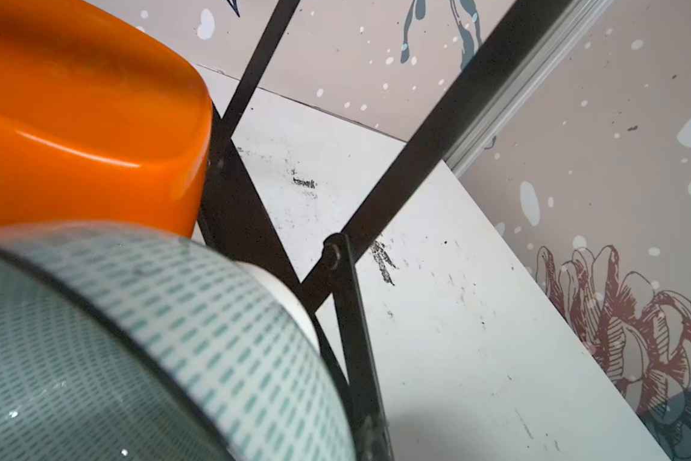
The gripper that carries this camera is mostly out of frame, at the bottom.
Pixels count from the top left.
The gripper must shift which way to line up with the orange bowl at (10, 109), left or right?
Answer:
Confirmed: left.
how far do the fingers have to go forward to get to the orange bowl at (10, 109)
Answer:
4.1 cm more.
